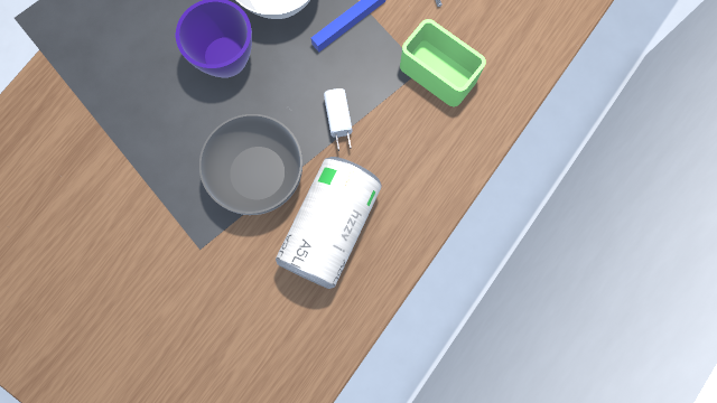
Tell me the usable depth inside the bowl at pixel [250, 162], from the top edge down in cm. 4
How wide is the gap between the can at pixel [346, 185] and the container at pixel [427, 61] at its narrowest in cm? 12
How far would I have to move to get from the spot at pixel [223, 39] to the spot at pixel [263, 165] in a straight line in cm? 16
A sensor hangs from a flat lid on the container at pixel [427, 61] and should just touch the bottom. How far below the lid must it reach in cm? 4
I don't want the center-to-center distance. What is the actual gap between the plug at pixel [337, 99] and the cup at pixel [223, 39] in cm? 9
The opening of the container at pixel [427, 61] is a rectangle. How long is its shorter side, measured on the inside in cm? 4
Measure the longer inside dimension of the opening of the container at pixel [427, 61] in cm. 7
